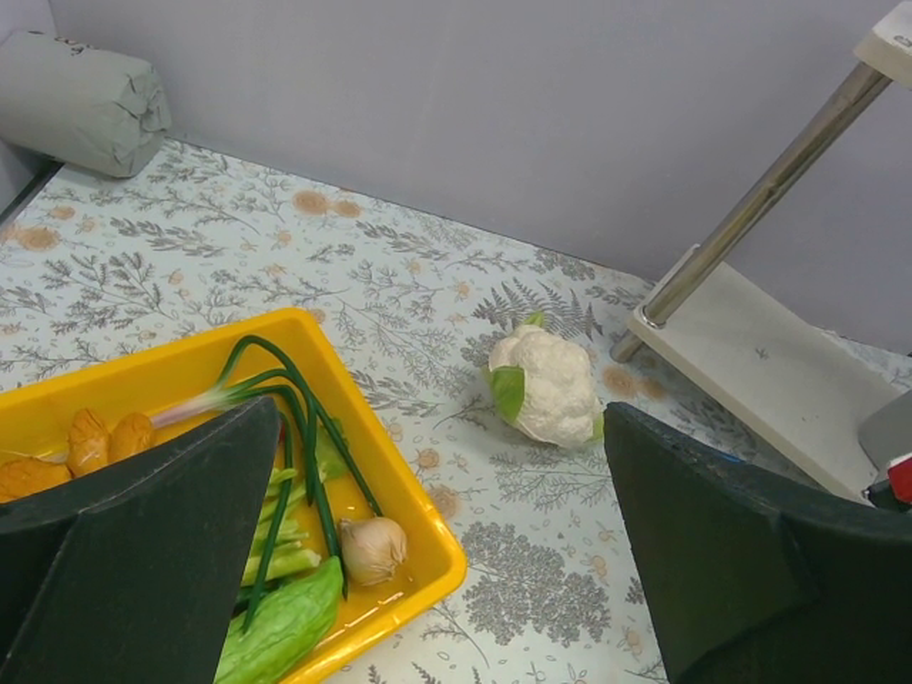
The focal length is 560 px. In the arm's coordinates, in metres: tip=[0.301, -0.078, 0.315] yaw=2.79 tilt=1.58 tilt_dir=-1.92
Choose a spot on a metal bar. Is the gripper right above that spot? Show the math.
Metal bar: pixel (865, 81)
Going straight down, the gripper lands at: (309, 635)
Error right in the picture ≈ 0.276 m
Error up in the picture ≈ 0.290 m
Picture right, in the arm's axes = (cos(yaw), sin(yaw)) = (cos(2.79), sin(2.79)) = (-0.939, 0.344)
Picture up, in the arm's axes = (-sin(yaw), cos(yaw)) = (-0.344, -0.939)
Move = error right · picture right + error up · picture up = 0.276 · (-0.939, 0.344) + 0.290 · (-0.344, -0.939) = (-0.359, -0.177) m
Goal = tip + move = (0.301, -0.078) + (-0.359, -0.177) = (-0.058, -0.255) m
Length of the move = √((-0.359)² + (-0.177)²) = 0.400 m
Lined up (within 0.02 m)? 0.400 ≥ 0.02, so no
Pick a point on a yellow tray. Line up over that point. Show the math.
Yellow tray: pixel (150, 381)
Going straight down, the gripper lands at: (309, 635)
Error right in the picture ≈ -0.138 m
Error up in the picture ≈ 0.152 m
Picture right, in the arm's axes = (cos(yaw), sin(yaw)) = (cos(2.79), sin(2.79)) = (-0.939, 0.344)
Picture up, in the arm's axes = (-sin(yaw), cos(yaw)) = (-0.344, -0.939)
Move = error right · picture right + error up · picture up = -0.138 · (-0.939, 0.344) + 0.152 · (-0.344, -0.939) = (0.077, -0.190) m
Goal = tip + move = (0.301, -0.078) + (0.077, -0.190) = (0.378, -0.268) m
Length of the move = √(0.077² + (-0.190)²) = 0.205 m
Lined up before moving (within 0.02 m)? 0.205 ≥ 0.02, so no
